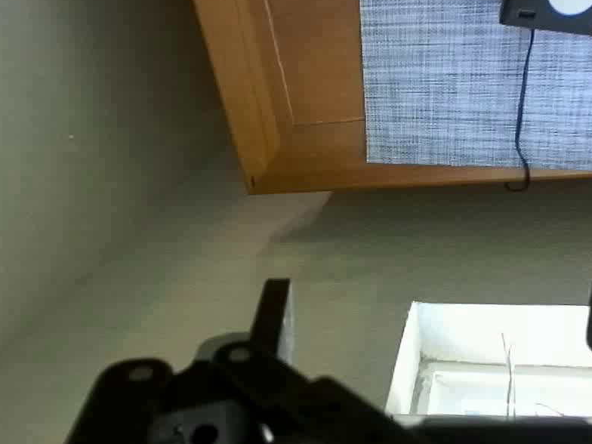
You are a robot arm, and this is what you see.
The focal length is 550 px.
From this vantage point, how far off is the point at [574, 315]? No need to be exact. 53 centimeters.
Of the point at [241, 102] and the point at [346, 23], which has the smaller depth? The point at [346, 23].
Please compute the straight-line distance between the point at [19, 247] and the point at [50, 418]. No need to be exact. 25 centimeters.
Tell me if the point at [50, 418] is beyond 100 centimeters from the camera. Nope.
